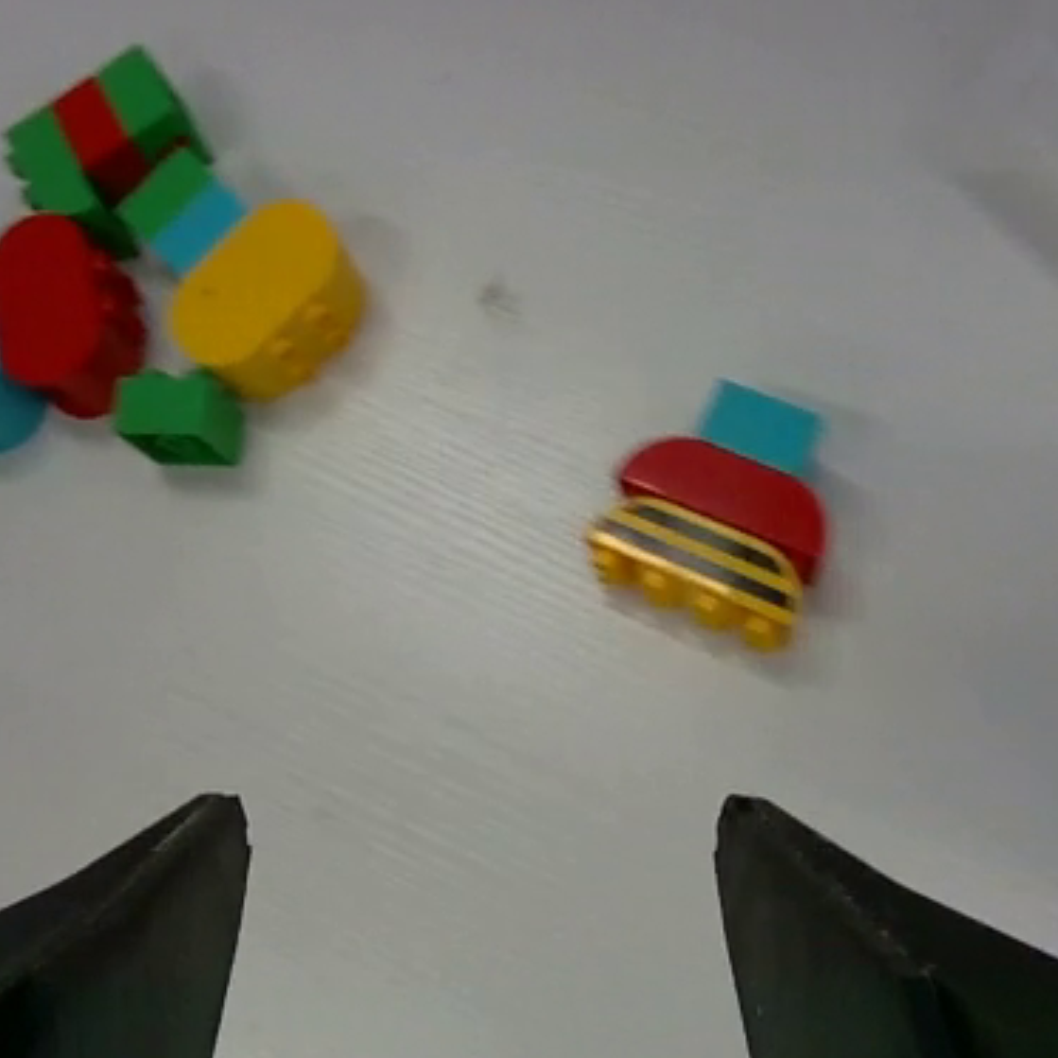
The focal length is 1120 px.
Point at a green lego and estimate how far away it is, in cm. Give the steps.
Location: (185, 421)
Edge pixels: (114, 416), (242, 416)
Apparent span = 242 − 114 = 128 px
Physical span ≈ 4.1 cm
Depth = focal length × physical span / apparent span = 1120 × 4.1 / 128 = 35.9 cm
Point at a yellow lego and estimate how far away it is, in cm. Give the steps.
Location: (268, 307)
Edge pixels: (208, 367), (336, 239)
Apparent span = √((336 − 208)² + (367 − 239)²) = 181 px
Physical span ≈ 5.7 cm
Depth = focal length × physical span / apparent span = 1120 × 5.7 / 181 = 35.3 cm
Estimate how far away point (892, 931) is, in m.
0.095
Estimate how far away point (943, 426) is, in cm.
33.2
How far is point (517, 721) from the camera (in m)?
0.344
